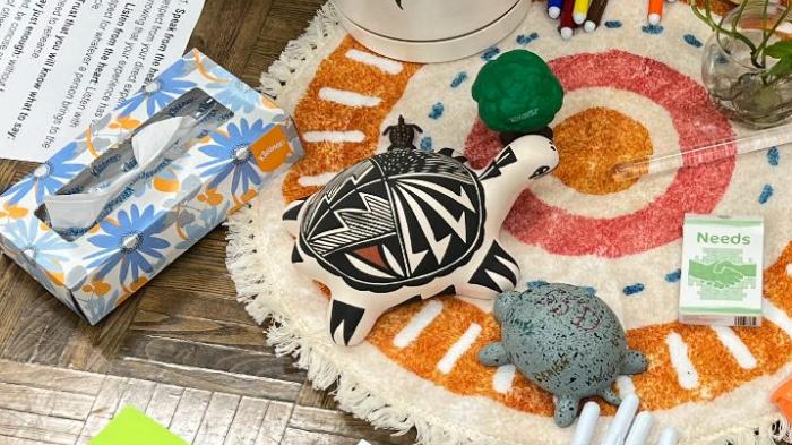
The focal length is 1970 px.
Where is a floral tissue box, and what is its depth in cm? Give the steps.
Pixel: (140, 185)
Edge pixels: (20, 266), (265, 99)
Span in the image = sqrt((265 - 20)^2 + (266 - 99)^2) = 297 px
Actual span: about 22.0 cm
Depth = focal length * actual span / span in the image = 1970 * 22.0 / 297 = 145.9 cm
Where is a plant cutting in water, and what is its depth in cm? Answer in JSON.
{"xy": [763, 19], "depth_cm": 154.3}
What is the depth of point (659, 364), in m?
1.425
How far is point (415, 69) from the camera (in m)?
1.581
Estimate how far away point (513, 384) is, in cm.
142.0
